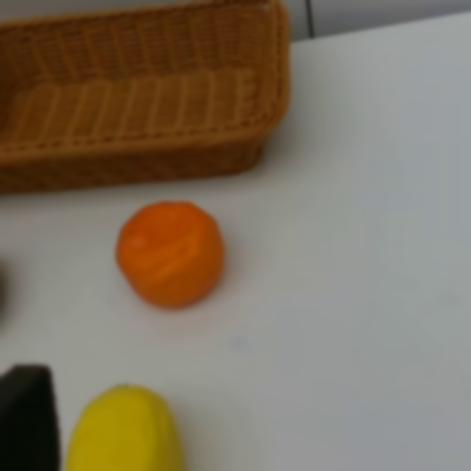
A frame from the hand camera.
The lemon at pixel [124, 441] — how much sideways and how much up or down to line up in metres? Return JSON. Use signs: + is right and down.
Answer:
{"right_m": -0.073, "down_m": 0.165}
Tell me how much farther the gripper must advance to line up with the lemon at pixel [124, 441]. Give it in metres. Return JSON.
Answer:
{"answer_m": 0.182}
